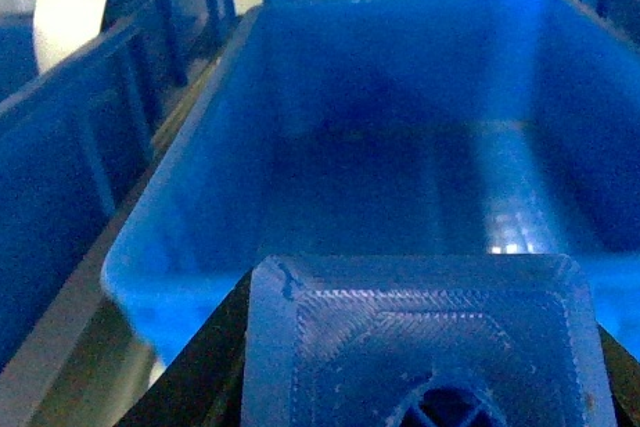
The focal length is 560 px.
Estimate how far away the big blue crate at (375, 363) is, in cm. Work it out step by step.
Actual size ≈ 4.3 cm
Endpoints: (244, 363), (604, 363)
Apparent size = 604 - 244 = 360 px
Depth = focal length × actual size / apparent size = 560 × 4.3 / 360 = 6.7 cm
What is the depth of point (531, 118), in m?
0.62
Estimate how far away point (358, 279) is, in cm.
6.7
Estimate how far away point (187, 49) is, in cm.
79.8
